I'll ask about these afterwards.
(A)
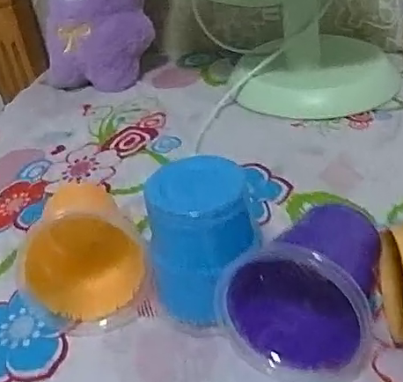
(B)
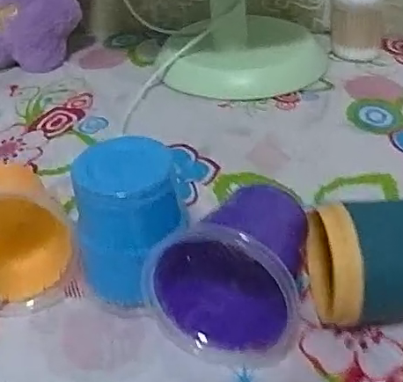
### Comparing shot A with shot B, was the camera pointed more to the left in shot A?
yes

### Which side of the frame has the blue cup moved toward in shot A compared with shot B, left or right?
right

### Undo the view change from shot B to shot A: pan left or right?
right

